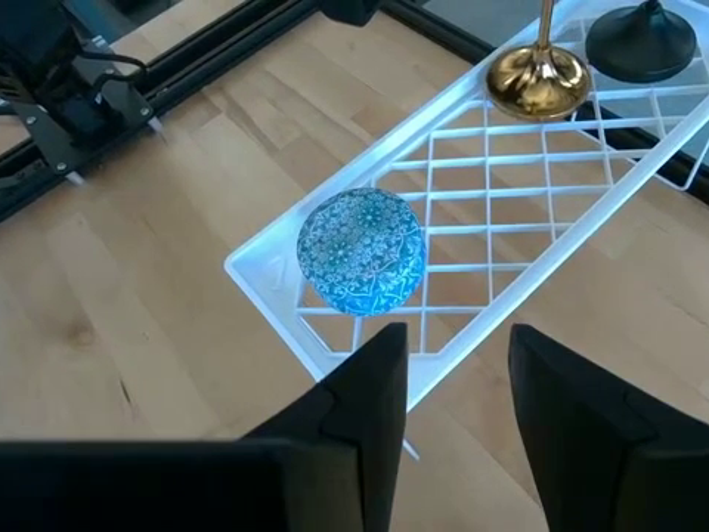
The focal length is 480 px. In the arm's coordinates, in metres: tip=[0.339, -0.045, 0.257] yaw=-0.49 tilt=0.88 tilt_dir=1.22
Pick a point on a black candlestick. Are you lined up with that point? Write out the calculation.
Black candlestick: pixel (643, 37)
Spot straight below the gripper: (496, 474)
Gap right in the image ≈ 0.115 m
Gap up in the image ≈ 0.236 m
Image right, in the arm's axes = (cos(yaw), sin(yaw)) = (cos(-0.49), sin(-0.49)) = (0.882, -0.471)
Image up, in the arm's axes = (-sin(yaw), cos(yaw)) = (0.471, 0.882)
Move = gap right × image right + gap up × image up = 0.115 × (0.882, -0.471) + 0.236 × (0.471, 0.882) = (0.213, 0.154) m
Target = tip + move = (0.339, -0.045) + (0.213, 0.154) = (0.552, 0.109) m
Length of the move = √(0.213² + 0.154²) = 0.263 m
Lined up (within 0.02 m)? 0.263 ≥ 0.02, so no
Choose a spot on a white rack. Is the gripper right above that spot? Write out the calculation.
White rack: pixel (455, 133)
Spot straight below the gripper: (496, 474)
Gap right in the image ≈ -0.008 m
Gap up in the image ≈ 0.189 m
Image right, in the arm's axes = (cos(yaw), sin(yaw)) = (cos(-0.49), sin(-0.49)) = (0.882, -0.471)
Image up, in the arm's axes = (-sin(yaw), cos(yaw)) = (0.471, 0.882)
Move = gap right × image right + gap up × image up = -0.008 × (0.882, -0.471) + 0.189 × (0.471, 0.882) = (0.082, 0.170) m
Target = tip + move = (0.339, -0.045) + (0.082, 0.170) = (0.421, 0.125) m
Length of the move = √(0.082² + 0.170²) = 0.189 m
Lined up (within 0.02 m)? 0.189 ≥ 0.02, so no
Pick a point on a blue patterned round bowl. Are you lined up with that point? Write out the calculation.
Blue patterned round bowl: pixel (359, 244)
Spot straight below the gripper: (496, 474)
Gap right in the image ≈ -0.054 m
Gap up in the image ≈ 0.084 m
Image right, in the arm's axes = (cos(yaw), sin(yaw)) = (cos(-0.49), sin(-0.49)) = (0.882, -0.471)
Image up, in the arm's axes = (-sin(yaw), cos(yaw)) = (0.471, 0.882)
Move = gap right × image right + gap up × image up = -0.054 × (0.882, -0.471) + 0.084 × (0.471, 0.882) = (-0.008, 0.100) m
Target = tip + move = (0.339, -0.045) + (-0.008, 0.100) = (0.331, 0.055) m
Length of the move = √((-0.008)² + 0.100²) = 0.100 m
Lined up (within 0.02 m)? 0.100 ≥ 0.02, so no
